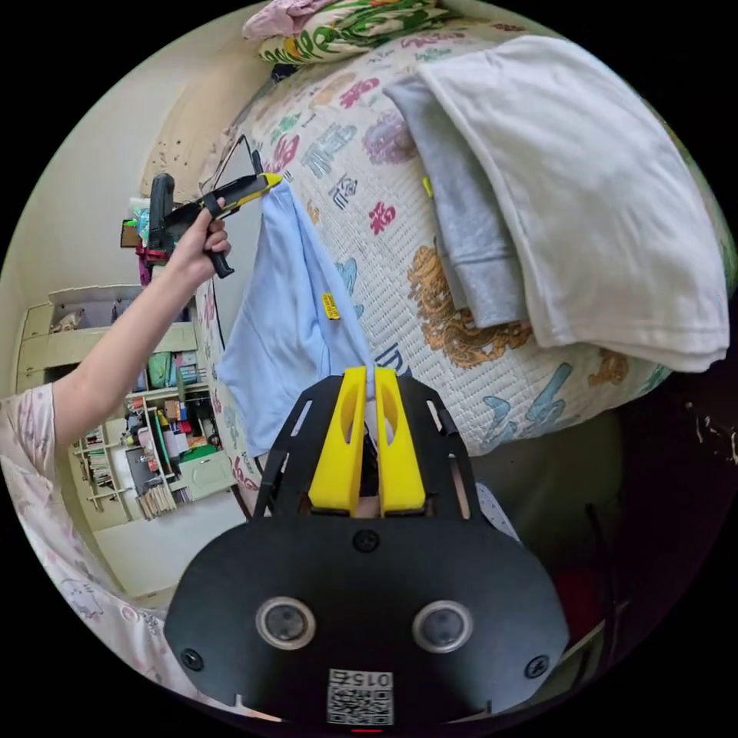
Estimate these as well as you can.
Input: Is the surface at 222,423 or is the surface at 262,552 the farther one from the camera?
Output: surface at 222,423
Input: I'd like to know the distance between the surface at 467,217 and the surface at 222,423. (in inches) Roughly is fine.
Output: 52
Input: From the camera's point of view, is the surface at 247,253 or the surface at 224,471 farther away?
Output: surface at 224,471
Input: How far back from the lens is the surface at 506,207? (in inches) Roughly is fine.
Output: 6
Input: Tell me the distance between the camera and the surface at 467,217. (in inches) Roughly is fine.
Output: 8
